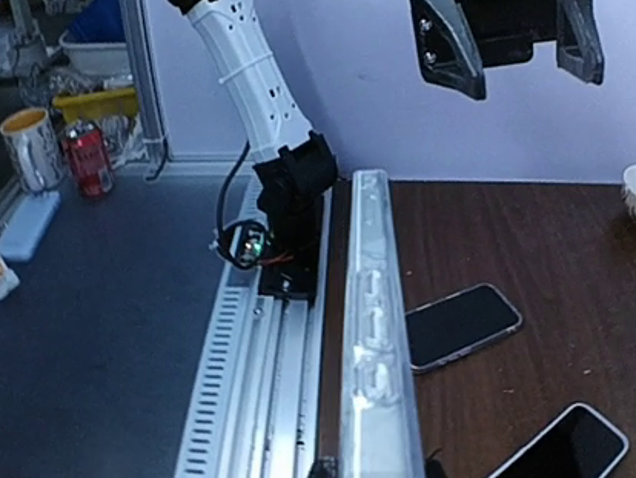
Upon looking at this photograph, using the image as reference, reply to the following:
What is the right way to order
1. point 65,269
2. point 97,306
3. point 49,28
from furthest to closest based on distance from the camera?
point 49,28 > point 65,269 > point 97,306

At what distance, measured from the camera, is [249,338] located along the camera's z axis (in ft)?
1.860

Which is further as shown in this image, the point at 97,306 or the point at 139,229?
the point at 139,229

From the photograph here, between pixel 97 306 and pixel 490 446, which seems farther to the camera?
pixel 97 306

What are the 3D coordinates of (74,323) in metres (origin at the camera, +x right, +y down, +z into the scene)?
(-0.296, 0.104, 0.585)

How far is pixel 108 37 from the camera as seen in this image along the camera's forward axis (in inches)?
35.35

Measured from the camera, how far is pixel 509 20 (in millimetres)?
270

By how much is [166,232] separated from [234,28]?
30.6 cm

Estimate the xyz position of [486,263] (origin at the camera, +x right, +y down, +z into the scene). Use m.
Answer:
(0.214, 0.033, 0.643)

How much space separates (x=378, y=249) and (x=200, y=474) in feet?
1.356

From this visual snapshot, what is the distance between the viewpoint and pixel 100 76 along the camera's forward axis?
3.068 feet

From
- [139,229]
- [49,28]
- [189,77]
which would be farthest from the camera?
[49,28]

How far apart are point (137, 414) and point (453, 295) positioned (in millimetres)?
374

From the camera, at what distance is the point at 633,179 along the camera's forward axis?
0.673m

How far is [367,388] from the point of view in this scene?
0.075 m

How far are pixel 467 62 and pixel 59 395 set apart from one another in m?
0.517

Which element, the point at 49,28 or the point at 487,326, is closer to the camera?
the point at 487,326

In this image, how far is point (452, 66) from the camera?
26.0 cm

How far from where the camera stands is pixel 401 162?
2.723 feet

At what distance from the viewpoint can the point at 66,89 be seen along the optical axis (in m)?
0.946

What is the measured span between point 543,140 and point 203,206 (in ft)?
1.793

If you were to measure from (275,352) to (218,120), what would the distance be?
1.373ft

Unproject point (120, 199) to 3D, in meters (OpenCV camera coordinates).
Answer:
(-0.308, -0.059, 0.775)
